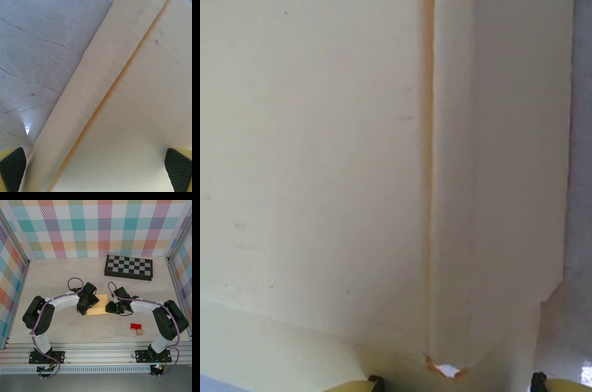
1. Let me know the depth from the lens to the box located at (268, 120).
Around 8.8 centimetres.
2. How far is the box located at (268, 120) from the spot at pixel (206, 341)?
Around 5.9 centimetres.
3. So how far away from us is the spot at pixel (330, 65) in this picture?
Around 7.9 centimetres.
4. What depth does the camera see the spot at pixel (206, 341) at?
Around 12.2 centimetres.
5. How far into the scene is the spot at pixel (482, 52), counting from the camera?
Around 7.0 centimetres.
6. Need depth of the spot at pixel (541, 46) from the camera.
Around 8.3 centimetres.
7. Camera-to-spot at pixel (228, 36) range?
Around 8.9 centimetres.
